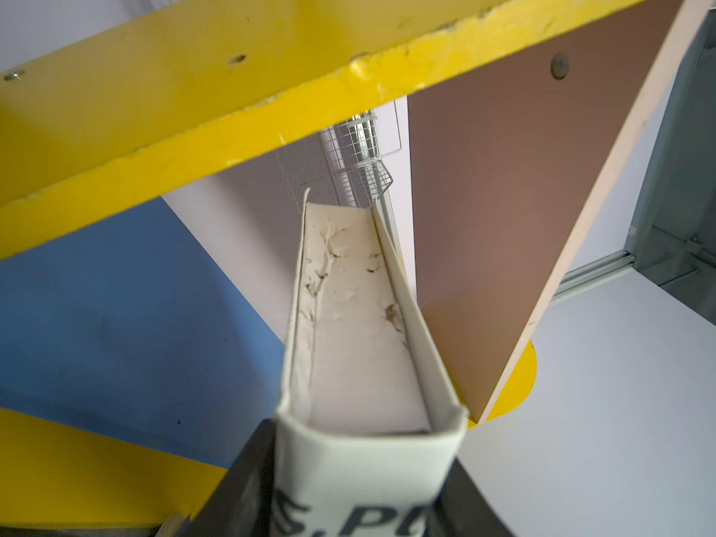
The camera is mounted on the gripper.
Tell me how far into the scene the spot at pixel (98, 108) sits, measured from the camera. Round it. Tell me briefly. Close to 10 centimetres.
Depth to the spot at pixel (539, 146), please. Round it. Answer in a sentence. The camera is 16 centimetres from the spot at pixel (539, 146).
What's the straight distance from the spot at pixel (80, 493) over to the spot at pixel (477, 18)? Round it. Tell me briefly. Approximately 39 centimetres.
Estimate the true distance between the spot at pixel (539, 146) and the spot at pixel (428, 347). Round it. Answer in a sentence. They're about 14 centimetres apart.
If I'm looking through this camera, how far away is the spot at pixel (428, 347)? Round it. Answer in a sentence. I'd estimate 7 centimetres.
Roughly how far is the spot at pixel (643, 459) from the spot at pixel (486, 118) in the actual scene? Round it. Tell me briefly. roughly 61 centimetres
